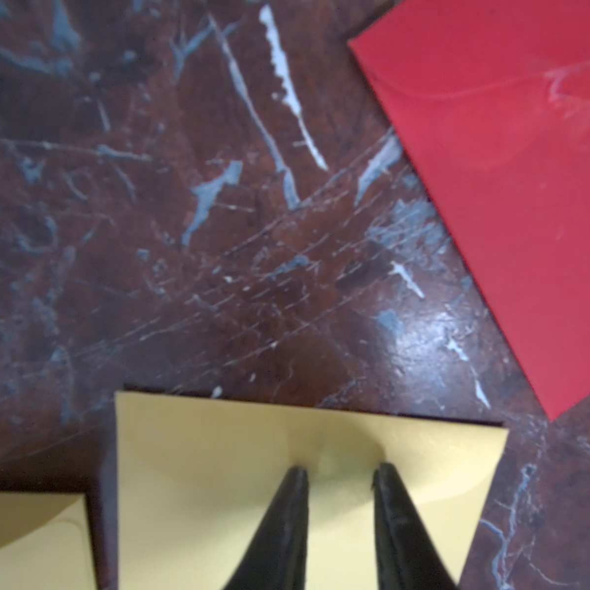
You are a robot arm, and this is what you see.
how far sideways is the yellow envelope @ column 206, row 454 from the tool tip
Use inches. left: 1.5 inches
